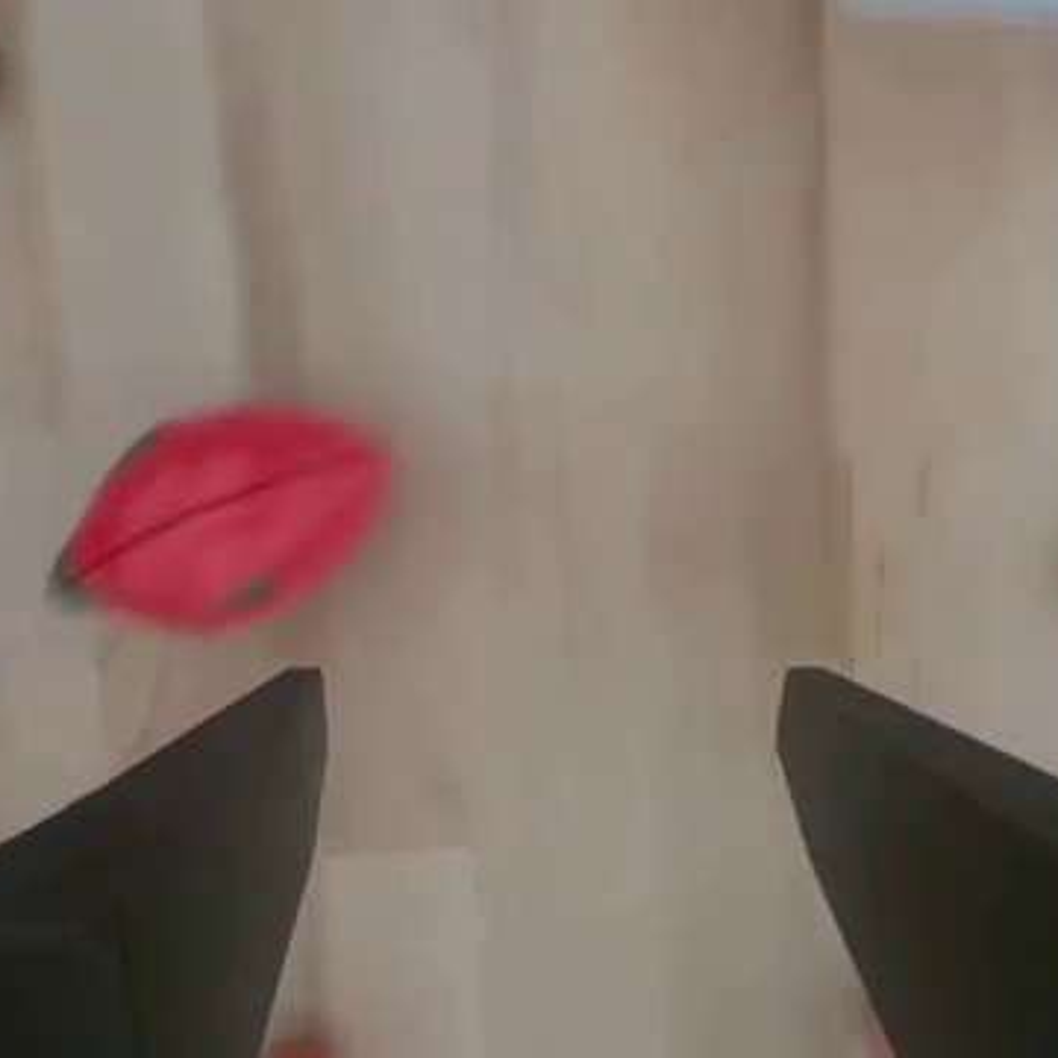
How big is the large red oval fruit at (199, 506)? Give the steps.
Actual size ≈ 5.2 cm
Edges: (110, 479), (351, 553)
Size in the image = √((351 - 110)² + (553 - 479)²) = 252 px
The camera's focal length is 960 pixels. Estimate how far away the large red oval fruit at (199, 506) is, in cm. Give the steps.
Distance from the camera = focal length · actual size / size in the image = 960 · 5.2 / 252 = 19.8 cm
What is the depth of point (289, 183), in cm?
22.6
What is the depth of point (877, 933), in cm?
8.7
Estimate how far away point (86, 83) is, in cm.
22.6
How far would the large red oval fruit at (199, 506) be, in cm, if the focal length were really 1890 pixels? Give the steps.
Distance from the camera = focal length · actual size / size in the image = 1890 · 5.2 / 252 = 39.0 cm
